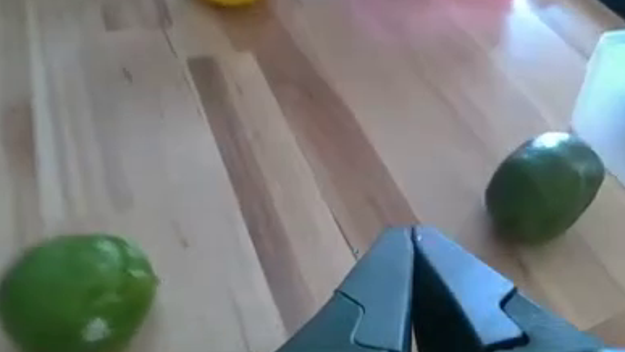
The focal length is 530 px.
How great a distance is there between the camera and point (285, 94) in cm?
33.9

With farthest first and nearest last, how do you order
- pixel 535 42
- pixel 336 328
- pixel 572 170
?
pixel 535 42, pixel 572 170, pixel 336 328

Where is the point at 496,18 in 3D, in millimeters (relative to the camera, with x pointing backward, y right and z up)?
(-443, 162, 138)

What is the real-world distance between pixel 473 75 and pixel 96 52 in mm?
258

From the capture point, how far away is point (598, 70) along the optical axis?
12.35 inches

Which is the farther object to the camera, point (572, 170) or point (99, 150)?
point (99, 150)

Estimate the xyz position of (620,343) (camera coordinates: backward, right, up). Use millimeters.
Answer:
(-248, 153, -83)

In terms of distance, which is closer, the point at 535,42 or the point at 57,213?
the point at 57,213

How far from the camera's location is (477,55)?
0.399 meters

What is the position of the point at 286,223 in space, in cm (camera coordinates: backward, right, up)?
(-27.2, -1.2, -2.4)

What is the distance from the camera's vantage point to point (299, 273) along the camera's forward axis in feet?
0.832

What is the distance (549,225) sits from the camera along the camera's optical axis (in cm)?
25.9

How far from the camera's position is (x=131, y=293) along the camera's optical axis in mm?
208

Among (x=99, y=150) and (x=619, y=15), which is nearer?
(x=99, y=150)

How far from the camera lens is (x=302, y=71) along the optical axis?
35.7 centimetres

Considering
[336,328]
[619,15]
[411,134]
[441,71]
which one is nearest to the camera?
[336,328]

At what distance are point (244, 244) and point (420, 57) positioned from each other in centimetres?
21.0

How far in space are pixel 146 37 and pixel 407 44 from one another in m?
0.187

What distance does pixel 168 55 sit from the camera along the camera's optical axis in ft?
1.153

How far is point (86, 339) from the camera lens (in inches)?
7.89

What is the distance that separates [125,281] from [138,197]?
73 millimetres

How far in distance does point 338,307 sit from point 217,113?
0.263m
